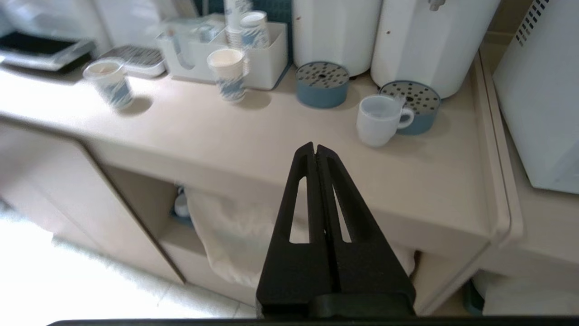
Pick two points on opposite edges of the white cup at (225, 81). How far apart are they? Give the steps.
Physical size ≈ 10.8 cm
Endpoints: (225, 48), (226, 101)
Size in pixels = √((226 − 225)² + (101 − 48)²) = 53 px
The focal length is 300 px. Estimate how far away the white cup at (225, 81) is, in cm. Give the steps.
Distance = focal length × physical size ÷ size in pixels = 300 × 10.8 ÷ 53 = 61.1 cm
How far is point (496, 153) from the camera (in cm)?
49.6
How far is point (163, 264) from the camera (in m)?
1.120
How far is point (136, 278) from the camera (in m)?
1.306
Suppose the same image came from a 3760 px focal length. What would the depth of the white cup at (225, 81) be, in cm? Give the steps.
Distance = focal length × physical size ÷ size in pixels = 3760 × 10.8 ÷ 53 = 766.2 cm
